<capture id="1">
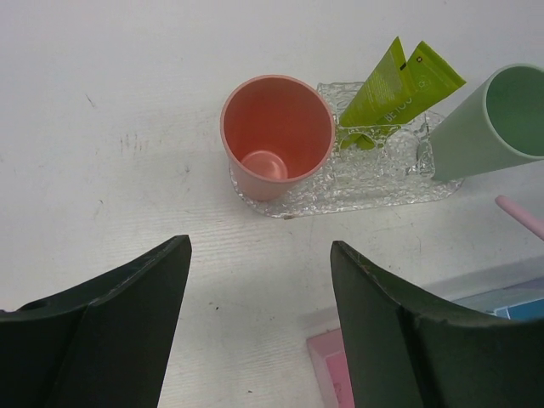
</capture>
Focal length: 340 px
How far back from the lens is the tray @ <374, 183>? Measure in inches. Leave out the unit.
15.5
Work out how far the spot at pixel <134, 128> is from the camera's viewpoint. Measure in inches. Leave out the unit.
14.6
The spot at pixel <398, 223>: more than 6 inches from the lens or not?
Yes
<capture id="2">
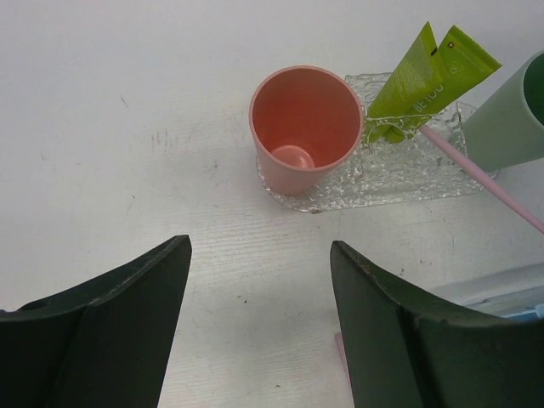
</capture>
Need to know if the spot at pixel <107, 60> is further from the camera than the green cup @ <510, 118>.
Yes
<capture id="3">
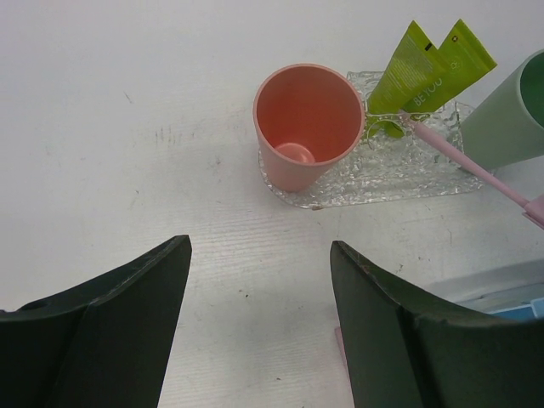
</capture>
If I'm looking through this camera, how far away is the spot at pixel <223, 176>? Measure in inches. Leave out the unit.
15.0
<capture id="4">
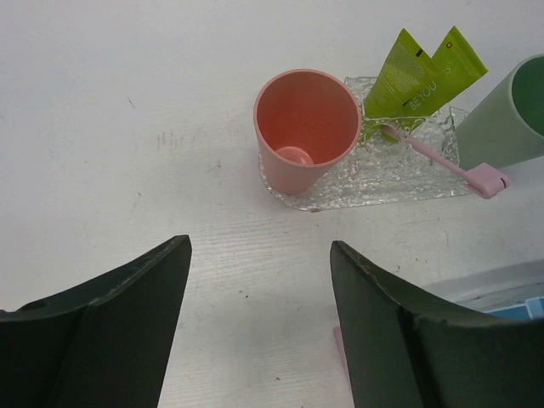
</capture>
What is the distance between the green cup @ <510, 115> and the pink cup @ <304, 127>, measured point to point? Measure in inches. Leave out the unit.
7.3
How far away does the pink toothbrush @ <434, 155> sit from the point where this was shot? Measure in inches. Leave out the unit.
12.3
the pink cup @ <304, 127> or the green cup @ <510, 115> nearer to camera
green cup
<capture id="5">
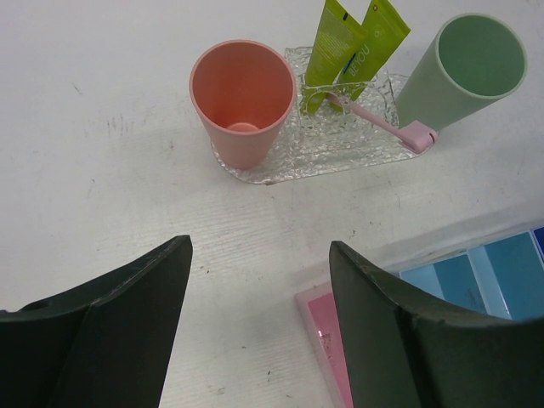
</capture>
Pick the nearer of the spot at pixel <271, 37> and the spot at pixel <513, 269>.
spot at pixel <513, 269>
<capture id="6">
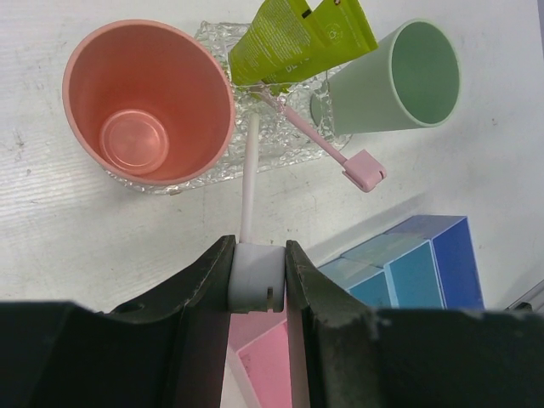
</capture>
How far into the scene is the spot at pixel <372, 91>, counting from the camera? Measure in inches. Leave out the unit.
10.8
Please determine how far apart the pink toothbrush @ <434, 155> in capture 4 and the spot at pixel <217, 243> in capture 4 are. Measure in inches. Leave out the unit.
9.4
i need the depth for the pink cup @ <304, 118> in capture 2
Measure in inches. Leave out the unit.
12.9
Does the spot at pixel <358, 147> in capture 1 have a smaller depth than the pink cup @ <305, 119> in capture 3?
No
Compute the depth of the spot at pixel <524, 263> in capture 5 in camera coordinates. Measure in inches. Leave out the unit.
13.8
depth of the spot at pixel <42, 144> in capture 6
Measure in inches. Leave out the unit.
10.4
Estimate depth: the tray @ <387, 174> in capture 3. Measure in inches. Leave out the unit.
15.4
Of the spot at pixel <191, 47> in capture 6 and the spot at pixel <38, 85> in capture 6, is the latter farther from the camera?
Yes
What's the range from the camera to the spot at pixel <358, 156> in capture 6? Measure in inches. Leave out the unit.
10.0
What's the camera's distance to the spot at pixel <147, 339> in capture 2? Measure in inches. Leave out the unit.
4.0
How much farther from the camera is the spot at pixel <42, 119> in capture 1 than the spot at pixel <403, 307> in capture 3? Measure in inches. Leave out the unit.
11.3
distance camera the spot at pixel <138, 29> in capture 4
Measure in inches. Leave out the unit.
16.7
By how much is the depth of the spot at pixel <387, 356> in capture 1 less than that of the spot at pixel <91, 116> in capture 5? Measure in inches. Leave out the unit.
12.5
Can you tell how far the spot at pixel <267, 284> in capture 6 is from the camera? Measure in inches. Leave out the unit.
4.9
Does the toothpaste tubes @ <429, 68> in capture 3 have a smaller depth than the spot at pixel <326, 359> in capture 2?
Yes
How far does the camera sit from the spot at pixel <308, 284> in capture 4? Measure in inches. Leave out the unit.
14.6
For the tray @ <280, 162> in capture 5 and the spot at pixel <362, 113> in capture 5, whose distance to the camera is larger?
tray @ <280, 162> in capture 5
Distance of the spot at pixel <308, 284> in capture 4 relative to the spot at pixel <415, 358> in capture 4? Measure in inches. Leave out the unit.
12.4
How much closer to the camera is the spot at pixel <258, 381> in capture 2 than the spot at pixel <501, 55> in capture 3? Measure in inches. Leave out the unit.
3.7
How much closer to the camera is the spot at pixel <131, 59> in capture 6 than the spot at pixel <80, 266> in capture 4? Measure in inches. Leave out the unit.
6.2
